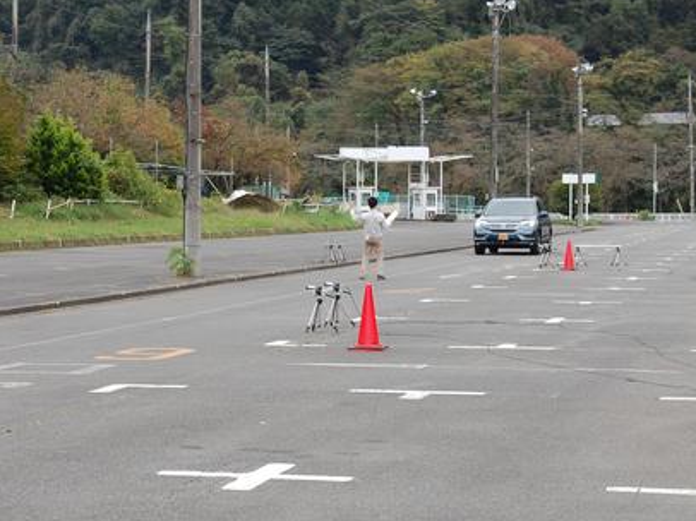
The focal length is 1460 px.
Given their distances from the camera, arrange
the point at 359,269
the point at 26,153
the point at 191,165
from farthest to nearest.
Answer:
the point at 26,153 → the point at 359,269 → the point at 191,165

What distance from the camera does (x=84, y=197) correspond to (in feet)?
205

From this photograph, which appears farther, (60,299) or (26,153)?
(26,153)

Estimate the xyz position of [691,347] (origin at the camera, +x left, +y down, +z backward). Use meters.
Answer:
(-4.04, 1.02, -17.15)

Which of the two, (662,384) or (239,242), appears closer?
(662,384)

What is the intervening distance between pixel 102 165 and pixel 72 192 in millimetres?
2359

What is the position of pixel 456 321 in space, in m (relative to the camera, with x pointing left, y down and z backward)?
(-1.55, 0.87, -20.73)

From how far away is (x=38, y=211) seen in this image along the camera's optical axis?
58.2 meters

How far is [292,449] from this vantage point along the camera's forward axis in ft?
32.9

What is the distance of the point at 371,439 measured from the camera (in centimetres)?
1052

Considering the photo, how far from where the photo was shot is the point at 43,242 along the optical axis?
155 ft

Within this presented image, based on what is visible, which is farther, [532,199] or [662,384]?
[532,199]

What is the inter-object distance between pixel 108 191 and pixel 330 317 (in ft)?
153

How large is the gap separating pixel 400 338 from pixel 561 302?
7055 mm

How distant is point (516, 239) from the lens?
144 ft

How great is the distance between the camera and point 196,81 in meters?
30.3

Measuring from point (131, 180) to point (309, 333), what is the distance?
50.8 m

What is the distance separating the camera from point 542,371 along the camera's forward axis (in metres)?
14.8

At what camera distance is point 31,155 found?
6247 cm

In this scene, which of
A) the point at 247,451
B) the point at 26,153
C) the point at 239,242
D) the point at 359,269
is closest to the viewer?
the point at 247,451

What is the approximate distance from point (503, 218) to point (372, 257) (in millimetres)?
14050

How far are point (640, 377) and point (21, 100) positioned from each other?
212 ft

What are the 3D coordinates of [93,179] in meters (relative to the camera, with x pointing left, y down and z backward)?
(10.99, -3.51, -62.80)
